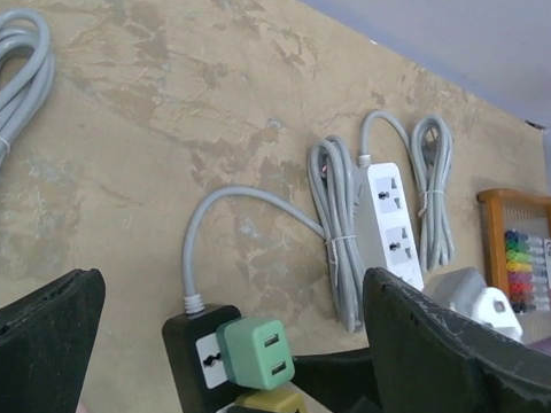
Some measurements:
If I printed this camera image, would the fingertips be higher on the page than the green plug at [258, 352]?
Yes.
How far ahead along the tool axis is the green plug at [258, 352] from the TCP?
Something like 5.1 cm.
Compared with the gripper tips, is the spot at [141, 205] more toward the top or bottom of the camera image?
The spot at [141, 205] is closer to the top edge than the gripper tips.
